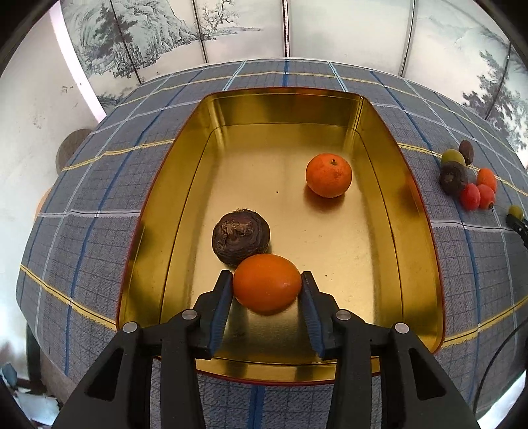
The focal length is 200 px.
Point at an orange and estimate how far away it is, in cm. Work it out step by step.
Pixel: (266, 282)
Opposite edges: (238, 266), (294, 300)
Apparent size = √((294 - 238)² + (300 - 266)²) = 66 px
Physical size ≈ 3.7 cm
Depth = focal length × physical size / apparent size = 200 × 3.7 / 66 = 11.2 cm
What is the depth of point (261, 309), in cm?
10.3
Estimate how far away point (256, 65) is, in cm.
35.5
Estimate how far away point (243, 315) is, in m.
0.12
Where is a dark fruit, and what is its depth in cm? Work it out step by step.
Pixel: (241, 236)
Opposite edges: (212, 248), (267, 223)
Apparent size = √((267 - 212)² + (248 - 223)²) = 60 px
Physical size ≈ 3.9 cm
Depth = focal length × physical size / apparent size = 200 × 3.9 / 60 = 13.0 cm
